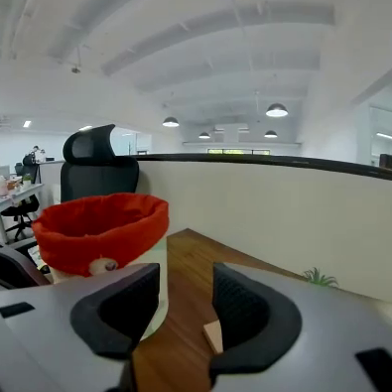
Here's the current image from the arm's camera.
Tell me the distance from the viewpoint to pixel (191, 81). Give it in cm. Around 369.4 cm.
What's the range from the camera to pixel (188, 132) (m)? 5.899 m or so.
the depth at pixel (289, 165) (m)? Roughly 0.400 m from the viewpoint.
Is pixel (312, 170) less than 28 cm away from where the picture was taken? no
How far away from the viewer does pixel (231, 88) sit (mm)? Around 3840 mm.
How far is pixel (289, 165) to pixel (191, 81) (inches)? approx 182.1 in
